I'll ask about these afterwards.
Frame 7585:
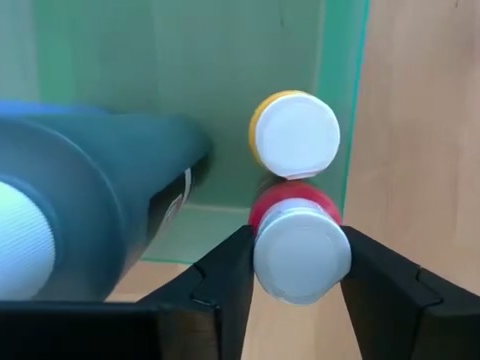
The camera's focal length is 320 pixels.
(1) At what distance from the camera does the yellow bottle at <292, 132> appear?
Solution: about 10.0 cm
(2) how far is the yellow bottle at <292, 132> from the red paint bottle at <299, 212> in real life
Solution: about 2.8 cm
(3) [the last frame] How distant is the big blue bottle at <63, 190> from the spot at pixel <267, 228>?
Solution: about 4.8 cm
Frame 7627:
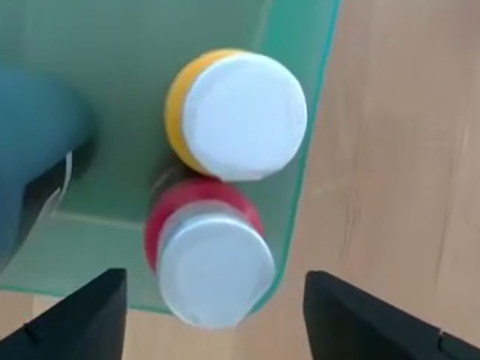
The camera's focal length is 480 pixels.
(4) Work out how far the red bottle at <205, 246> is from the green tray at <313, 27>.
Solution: about 13.0 cm
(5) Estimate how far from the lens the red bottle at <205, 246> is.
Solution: about 10.5 cm
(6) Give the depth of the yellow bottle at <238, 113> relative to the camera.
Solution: about 10.3 cm
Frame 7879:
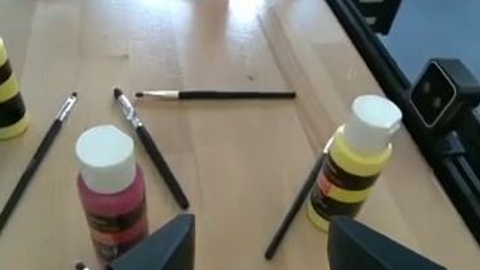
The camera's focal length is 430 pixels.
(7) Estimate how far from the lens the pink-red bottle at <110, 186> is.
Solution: about 20.2 cm
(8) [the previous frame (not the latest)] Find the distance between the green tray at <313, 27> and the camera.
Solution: about 20.3 cm
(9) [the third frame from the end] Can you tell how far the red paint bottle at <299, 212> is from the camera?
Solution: about 8.5 cm
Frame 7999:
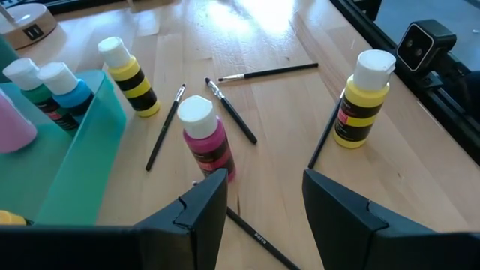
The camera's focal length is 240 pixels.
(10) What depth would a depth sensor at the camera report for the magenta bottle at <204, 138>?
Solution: about 18.8 cm
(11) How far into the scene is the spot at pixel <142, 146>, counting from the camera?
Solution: about 29.2 cm
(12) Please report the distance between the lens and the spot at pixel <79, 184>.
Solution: about 21.8 cm
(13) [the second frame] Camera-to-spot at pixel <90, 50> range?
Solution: about 18.7 cm
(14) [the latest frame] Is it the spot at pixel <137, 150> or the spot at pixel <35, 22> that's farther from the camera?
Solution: the spot at pixel <35, 22>
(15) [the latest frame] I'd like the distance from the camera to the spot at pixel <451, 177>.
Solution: about 22.5 cm
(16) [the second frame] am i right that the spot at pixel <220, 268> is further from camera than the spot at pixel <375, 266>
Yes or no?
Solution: no
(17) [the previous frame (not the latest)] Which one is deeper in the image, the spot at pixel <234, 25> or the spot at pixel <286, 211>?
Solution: the spot at pixel <234, 25>
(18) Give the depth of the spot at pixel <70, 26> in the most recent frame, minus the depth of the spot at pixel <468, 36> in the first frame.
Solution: 34.0 cm
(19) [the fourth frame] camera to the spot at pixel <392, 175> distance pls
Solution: about 23.2 cm
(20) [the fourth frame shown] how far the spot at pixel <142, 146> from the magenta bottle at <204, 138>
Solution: about 13.9 cm
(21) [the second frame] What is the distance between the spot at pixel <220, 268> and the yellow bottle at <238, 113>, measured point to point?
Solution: about 3.4 cm
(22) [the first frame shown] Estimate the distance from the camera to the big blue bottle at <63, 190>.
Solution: about 6.6 cm
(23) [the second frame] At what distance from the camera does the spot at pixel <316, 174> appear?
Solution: about 21.5 cm
